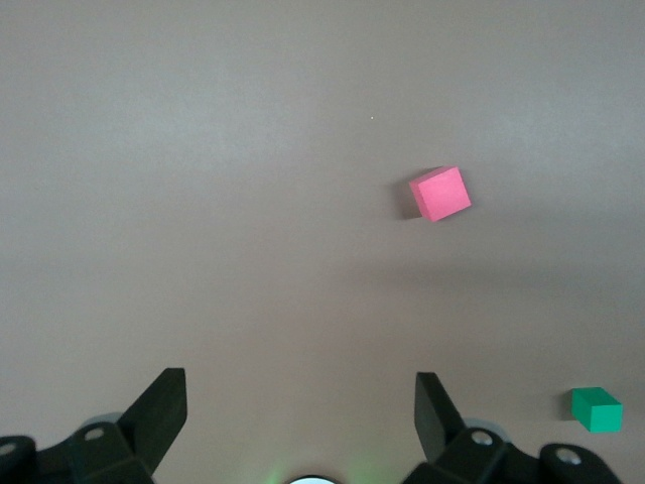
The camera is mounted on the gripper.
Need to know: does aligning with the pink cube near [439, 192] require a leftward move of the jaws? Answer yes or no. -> no
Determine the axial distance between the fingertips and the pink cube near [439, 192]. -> about 392 mm
